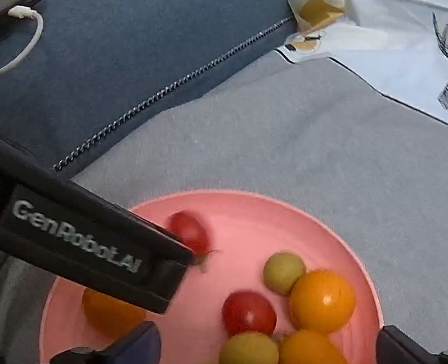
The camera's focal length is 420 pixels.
1. Based on this photo, what's the distance between the red tomato at 248,313 and the pink plate at 351,264?
2.9 in.
2. Determine whether the surface at 323,351 is located at a distance greater than 18 in from the camera.
No.
3. In this image, which is closer: the surface at 44,244 or the pink plate at 351,264?
The surface at 44,244.
4. How far from the camera would you say the red tomato at 248,313 is?
8.8 in.
